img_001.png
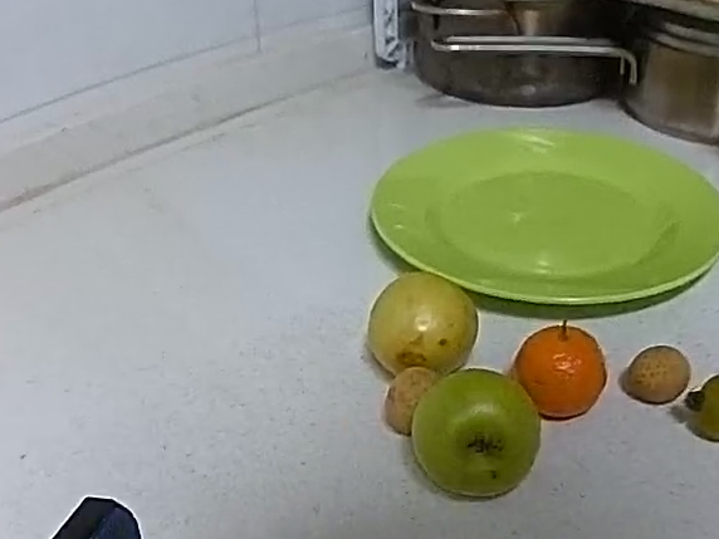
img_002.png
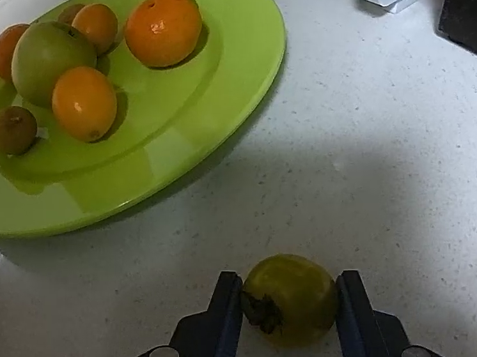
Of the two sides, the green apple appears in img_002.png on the left.
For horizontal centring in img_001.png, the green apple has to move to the left.
